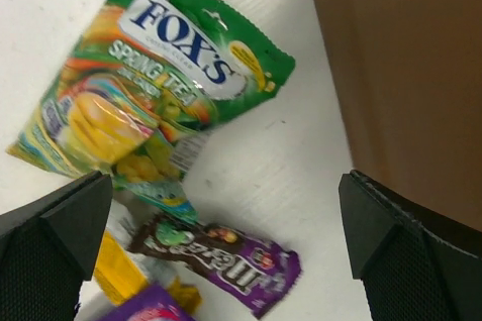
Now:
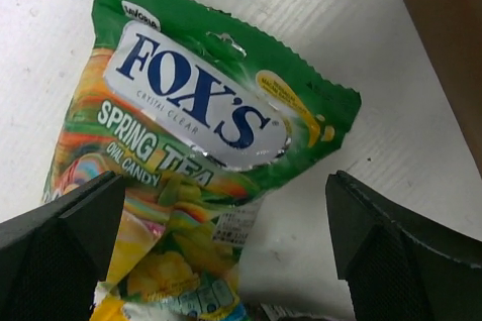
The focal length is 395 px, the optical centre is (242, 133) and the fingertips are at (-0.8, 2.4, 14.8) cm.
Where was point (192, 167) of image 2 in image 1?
[185, 89]
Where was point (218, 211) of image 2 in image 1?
[184, 133]
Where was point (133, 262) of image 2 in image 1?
[125, 152]
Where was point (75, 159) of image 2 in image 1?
[84, 77]
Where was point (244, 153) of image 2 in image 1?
[219, 87]
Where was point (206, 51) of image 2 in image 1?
[198, 22]
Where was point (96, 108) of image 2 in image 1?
[108, 44]
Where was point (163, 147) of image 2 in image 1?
[167, 73]
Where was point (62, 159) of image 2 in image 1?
[70, 77]
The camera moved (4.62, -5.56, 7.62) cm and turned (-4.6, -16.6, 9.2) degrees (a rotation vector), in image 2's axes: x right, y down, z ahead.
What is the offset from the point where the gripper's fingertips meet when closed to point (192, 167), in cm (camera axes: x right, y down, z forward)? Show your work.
In image 1: (185, 89)
Lens distortion: small
Corrected for the turn = (185, 89) rotated by (4.6, 16.6, -9.2) degrees = (291, 57)
Parallax in y = 57 − 167 = -110 px
Pixels from centre = 57 − 133 = -76 px
Depth = (focal length × move down − pixels from centre × move ahead) / parallax = (395 × (-5.56) − (-76) × 7.62) / (-110) = (-2196.2 − (-579.12)) / (-110) = -1617.08 / (-110) = 14.7 cm
Right of the camera = (x − centre x) × depth / focal length = (192 − 242) × 14.7 / 395 = -1.9 cm
Down from the camera = (y − centre y) × depth / focal length = (167 − 133) × 14.7 / 395 = 1.3 cm
Offset = (right, down, depth) − fingertips = (-1.9, 1.3, 14.7) − (-0.8, 2.4, 14.8) = (-1.1, -1.1, -0.1) cm
Between the fingers? maybe
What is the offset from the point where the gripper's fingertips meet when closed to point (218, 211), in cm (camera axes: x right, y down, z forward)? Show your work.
In image 1: (184, 133)
Lens distortion: small
Corrected for the turn = (184, 133) rotated by (4.6, 16.6, -9.2) degrees = (297, 101)
Parallax in y = 101 − 211 = -110 px
Pixels from centre = 101 − 133 = -32 px
Depth = (focal length × move down − pixels from centre × move ahead) / parallax = (395 × (-5.56) − (-32) × 7.62) / (-110) = (-2196.2 − (-243.84)) / (-110) = -1952.36 / (-110) = 17.7 cm
Right of the camera = (x − centre x) × depth / focal length = (218 − 242) × 17.7 / 395 = -1.1 cm
Down from the camera = (y − centre y) × depth / focal length = (211 − 133) × 17.7 / 395 = 3.5 cm
Offset = (right, down, depth) − fingertips = (-1.1, 3.5, 17.7) − (-0.8, 2.4, 14.8) = (-0.3, 1.1, 2.9) cm
Between the fingers? no
